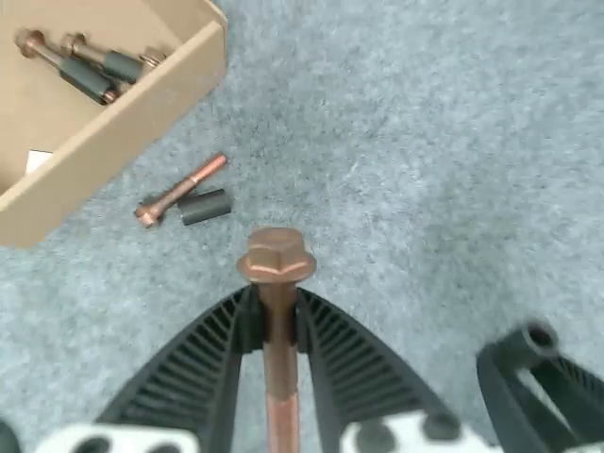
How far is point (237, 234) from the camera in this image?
0.31 meters

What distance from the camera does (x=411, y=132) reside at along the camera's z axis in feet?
1.12

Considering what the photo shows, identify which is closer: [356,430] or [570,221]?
[356,430]

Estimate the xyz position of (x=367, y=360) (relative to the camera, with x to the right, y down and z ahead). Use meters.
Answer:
(0.015, 0.030, 0.095)

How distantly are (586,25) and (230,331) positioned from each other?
17.40 inches

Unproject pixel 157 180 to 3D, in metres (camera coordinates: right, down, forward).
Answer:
(-0.103, -0.033, 0.306)

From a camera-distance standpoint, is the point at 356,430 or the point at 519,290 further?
the point at 519,290

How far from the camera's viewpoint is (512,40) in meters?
0.37

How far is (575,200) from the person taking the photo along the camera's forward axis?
35.5 cm

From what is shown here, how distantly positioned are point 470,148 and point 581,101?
0.385ft

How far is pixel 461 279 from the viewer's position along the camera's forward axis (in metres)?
0.33

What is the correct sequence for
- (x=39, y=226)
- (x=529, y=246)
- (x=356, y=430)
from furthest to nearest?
(x=529, y=246)
(x=39, y=226)
(x=356, y=430)

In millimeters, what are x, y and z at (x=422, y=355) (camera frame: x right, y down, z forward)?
(90, 95, 317)

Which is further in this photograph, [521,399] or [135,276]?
[135,276]

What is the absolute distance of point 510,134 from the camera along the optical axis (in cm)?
35.4

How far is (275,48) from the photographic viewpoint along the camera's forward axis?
1.095ft

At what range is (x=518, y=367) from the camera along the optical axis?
199 mm

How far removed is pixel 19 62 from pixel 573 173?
43.8cm

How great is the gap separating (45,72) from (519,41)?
379 millimetres

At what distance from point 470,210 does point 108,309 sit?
0.912 ft

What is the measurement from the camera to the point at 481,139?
34.9 cm

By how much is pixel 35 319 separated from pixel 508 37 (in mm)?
427

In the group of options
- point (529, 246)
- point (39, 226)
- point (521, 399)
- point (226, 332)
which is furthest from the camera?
point (529, 246)
